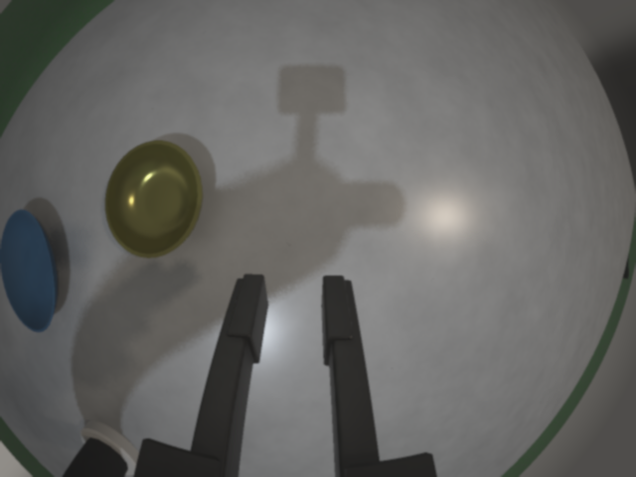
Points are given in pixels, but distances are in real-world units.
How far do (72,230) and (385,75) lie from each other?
33.4 cm

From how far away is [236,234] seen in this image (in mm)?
184

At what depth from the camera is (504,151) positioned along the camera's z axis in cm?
22.3

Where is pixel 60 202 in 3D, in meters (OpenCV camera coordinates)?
(-0.256, -0.036, 0.152)

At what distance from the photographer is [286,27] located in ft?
0.587

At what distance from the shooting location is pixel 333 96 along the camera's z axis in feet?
0.623

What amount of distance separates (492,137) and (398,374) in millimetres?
274

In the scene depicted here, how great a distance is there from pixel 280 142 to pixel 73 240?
0.220m

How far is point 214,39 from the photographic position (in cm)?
16.9

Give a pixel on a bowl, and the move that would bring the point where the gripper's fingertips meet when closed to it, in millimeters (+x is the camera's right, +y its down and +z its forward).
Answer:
(153, 199), offset (-121, -52, 73)

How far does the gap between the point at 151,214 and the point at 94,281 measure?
0.309ft

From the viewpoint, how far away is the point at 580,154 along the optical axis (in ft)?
0.865

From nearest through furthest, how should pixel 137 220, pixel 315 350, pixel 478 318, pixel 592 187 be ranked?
pixel 137 220
pixel 315 350
pixel 478 318
pixel 592 187

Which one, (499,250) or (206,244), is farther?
(499,250)

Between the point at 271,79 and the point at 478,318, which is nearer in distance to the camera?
the point at 271,79

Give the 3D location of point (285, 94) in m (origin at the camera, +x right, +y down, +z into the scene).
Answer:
(-0.027, -0.119, 0.184)

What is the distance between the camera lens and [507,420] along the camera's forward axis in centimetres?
26.0

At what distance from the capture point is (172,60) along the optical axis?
0.164 meters
